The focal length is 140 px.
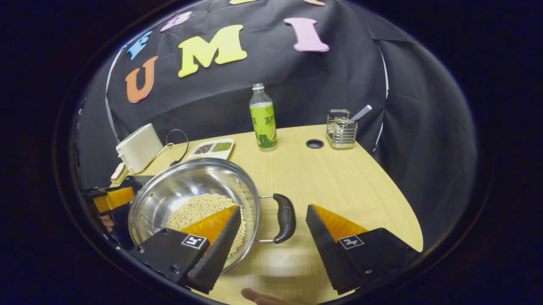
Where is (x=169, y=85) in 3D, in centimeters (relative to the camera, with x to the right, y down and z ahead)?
(-54.6, -43.0, 45.9)

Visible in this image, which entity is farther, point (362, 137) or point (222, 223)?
point (362, 137)

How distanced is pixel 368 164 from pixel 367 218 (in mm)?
176

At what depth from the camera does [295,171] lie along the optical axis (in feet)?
1.029

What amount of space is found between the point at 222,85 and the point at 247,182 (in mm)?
562

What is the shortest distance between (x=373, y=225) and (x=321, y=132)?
0.387 m

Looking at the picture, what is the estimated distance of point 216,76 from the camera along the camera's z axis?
492 mm

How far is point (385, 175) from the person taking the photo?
0.243m

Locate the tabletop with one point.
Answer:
[280,264]

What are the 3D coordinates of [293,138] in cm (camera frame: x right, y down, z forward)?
(7.3, -6.9, 45.0)

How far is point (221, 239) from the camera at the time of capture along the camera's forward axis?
7.9cm

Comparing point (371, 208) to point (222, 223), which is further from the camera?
point (371, 208)

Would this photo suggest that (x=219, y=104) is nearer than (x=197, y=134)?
Yes

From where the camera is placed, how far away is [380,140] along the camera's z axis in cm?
65.7

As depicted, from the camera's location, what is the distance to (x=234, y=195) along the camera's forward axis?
23.9 cm

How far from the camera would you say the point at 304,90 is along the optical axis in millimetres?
552

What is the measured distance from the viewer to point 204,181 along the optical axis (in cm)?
26.5

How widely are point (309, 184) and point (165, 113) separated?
800 millimetres
